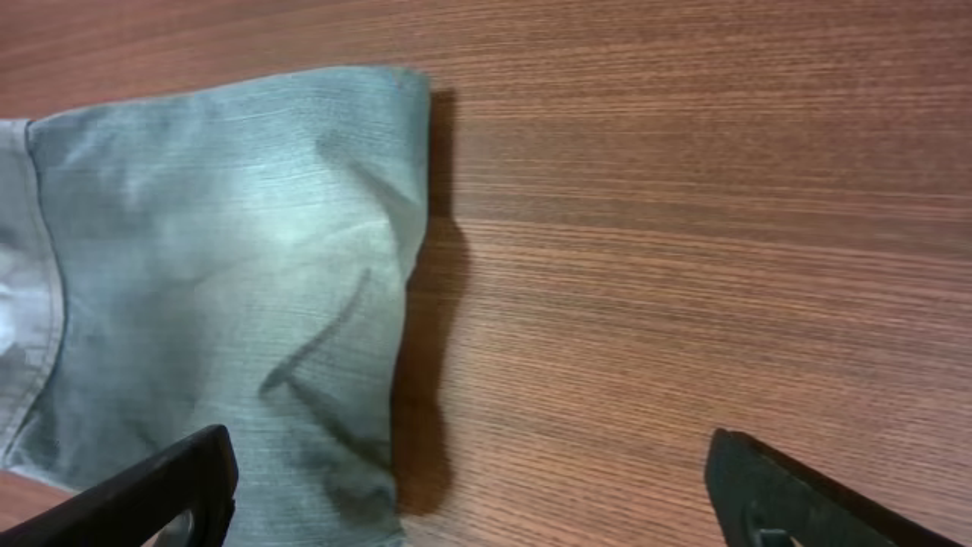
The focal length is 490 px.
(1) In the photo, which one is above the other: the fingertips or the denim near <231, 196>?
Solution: the denim near <231, 196>
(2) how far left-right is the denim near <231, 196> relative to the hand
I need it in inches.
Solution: 5.6 left
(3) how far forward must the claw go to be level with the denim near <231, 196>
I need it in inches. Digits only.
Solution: 7.7
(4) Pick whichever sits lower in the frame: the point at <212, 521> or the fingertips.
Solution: the point at <212, 521>
